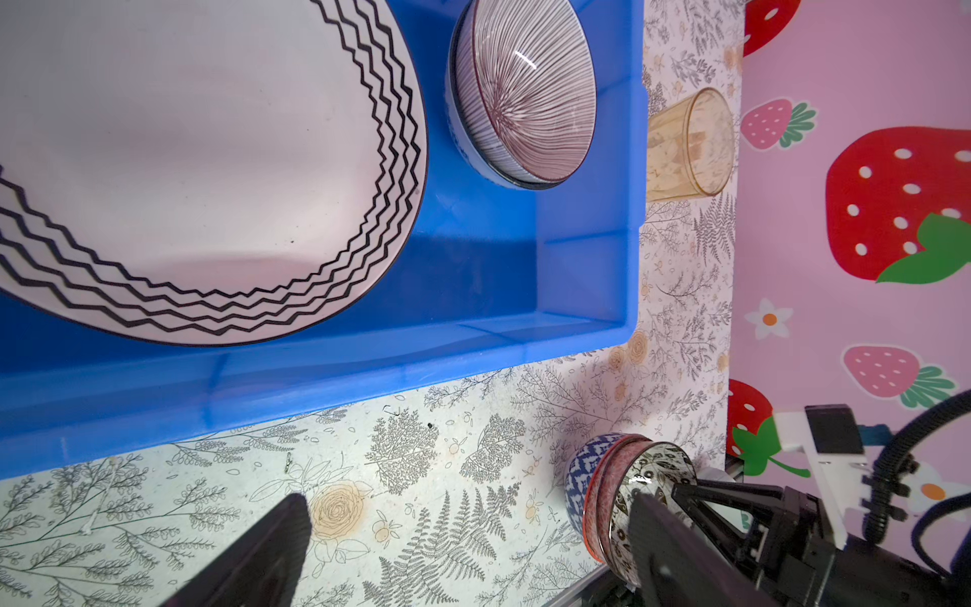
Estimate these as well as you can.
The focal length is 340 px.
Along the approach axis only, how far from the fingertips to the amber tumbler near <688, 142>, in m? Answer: 0.245m
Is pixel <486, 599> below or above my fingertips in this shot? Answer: below
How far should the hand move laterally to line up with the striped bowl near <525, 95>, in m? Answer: right: 0.044m
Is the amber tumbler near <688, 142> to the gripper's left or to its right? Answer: right
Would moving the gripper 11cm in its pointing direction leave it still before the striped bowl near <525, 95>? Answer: yes
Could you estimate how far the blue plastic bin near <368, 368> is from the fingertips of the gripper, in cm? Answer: 8.3cm
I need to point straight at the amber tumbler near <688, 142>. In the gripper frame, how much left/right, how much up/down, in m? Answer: right: 0.182m; up: 0.084m
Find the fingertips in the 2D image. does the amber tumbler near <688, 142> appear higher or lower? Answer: higher
